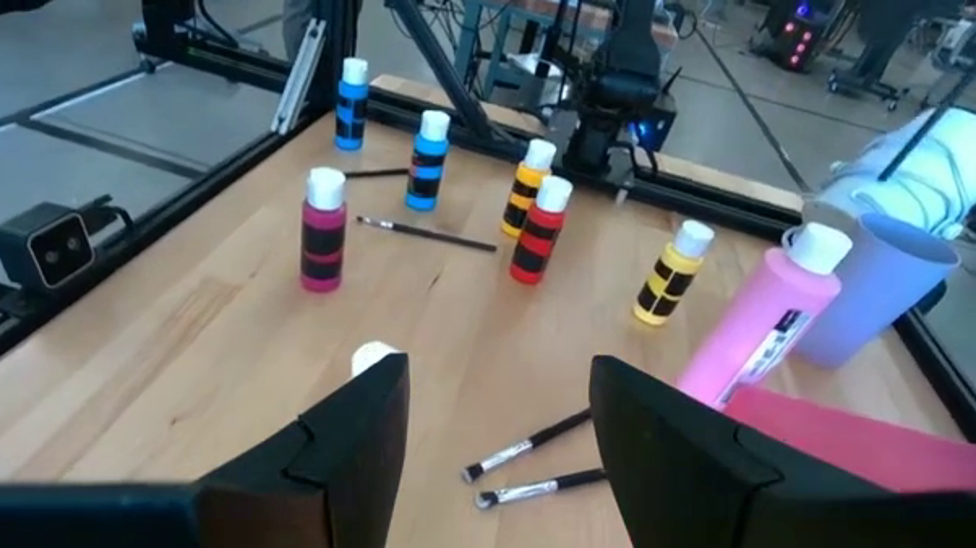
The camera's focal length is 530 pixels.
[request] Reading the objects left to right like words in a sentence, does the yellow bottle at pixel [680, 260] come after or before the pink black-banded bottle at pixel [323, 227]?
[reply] after
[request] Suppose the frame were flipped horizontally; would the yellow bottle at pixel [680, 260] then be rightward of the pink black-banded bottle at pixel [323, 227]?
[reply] no
